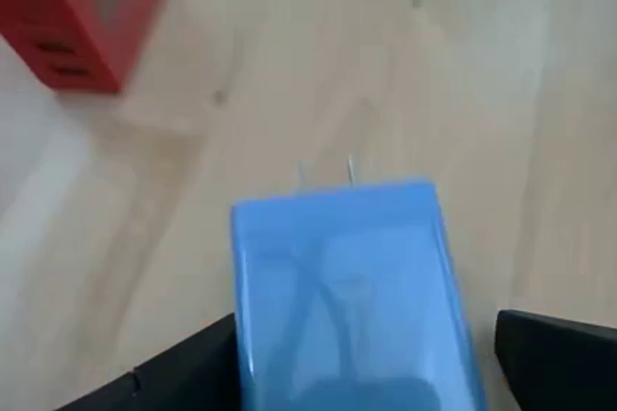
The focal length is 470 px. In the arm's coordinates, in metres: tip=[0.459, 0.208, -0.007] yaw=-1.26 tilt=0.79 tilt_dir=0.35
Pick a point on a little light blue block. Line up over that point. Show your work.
Little light blue block: at (363, 387)
Where the gripper would land: (380, 333)
Error right in the picture ≈ -0.005 m
Error up in the picture ≈ -0.016 m
Picture right, in the arm's axes = (cos(yaw), sin(yaw)) = (cos(-1.26), sin(-1.26)) = (0.306, -0.952)
Picture up, in the arm's axes = (-sin(yaw), cos(yaw)) = (0.952, 0.306)
Move = error right * picture right + error up * picture up = -0.005 * (0.306, -0.952) + (-0.016) * (0.952, 0.306) = (-0.017, 0.000) m
New position = tip + move = (0.459, 0.208) + (-0.017, 0.000) = (0.442, 0.208) m
Distance to move = sqrt((-0.017)^2 + 0.000^2) = 0.017 m
Already lined up (within 0.02 m)? 0.017 < 0.02, so yes
